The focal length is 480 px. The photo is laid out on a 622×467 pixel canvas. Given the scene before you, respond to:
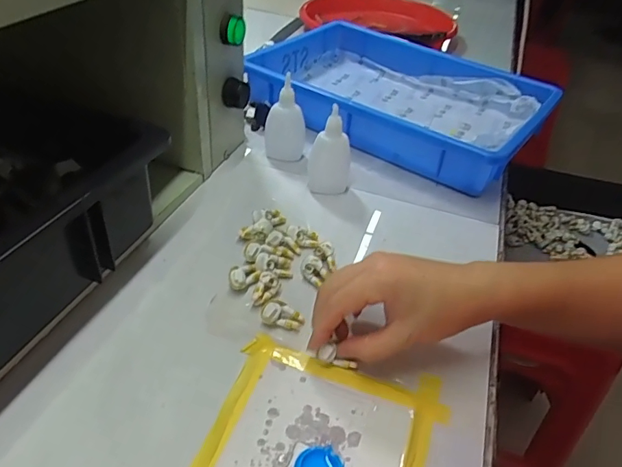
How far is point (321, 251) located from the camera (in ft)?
1.41

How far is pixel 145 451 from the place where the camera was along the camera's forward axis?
29.7cm

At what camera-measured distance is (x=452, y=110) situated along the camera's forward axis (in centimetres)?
67.1

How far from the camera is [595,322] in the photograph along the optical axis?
358 millimetres

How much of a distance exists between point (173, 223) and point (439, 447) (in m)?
0.30

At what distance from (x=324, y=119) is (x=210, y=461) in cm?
42.8

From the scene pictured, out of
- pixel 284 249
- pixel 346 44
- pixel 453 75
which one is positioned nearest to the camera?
pixel 284 249

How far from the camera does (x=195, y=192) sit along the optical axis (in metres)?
0.49

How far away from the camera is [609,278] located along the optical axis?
1.208 feet

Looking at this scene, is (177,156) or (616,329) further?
(177,156)

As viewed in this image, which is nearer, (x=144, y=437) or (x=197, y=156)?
(x=144, y=437)

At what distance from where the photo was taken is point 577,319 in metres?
0.36

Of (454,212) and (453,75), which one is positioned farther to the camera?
(453,75)

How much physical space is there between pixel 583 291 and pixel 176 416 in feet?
1.01

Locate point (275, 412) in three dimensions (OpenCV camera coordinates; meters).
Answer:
(-0.024, 0.119, 0.322)

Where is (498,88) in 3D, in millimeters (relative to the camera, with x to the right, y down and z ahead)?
(258, -200, 662)

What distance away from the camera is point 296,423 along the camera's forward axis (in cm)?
31.8

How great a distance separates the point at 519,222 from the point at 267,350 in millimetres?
667

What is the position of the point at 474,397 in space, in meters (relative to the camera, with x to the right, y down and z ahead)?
(0.119, 0.119, 0.349)

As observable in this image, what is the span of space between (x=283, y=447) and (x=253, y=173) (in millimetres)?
313

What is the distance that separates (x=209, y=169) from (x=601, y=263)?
37.6 centimetres

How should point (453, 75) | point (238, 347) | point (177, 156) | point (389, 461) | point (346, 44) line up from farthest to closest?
point (346, 44) > point (453, 75) > point (177, 156) > point (238, 347) > point (389, 461)

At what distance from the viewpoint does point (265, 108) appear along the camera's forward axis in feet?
2.05
